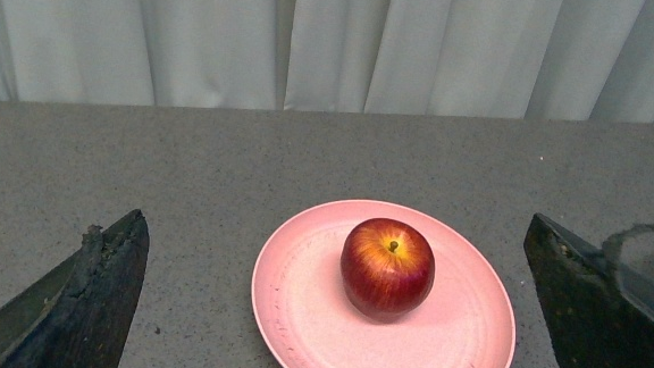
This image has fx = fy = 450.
Operator: Is the horizontal gap from the plate at (444, 356) to the right edge bigger than half the image width?
Robot: No.
Operator: If the gripper and the apple were listed in the camera's left-to-right order, would the apple come last?
Robot: Yes.
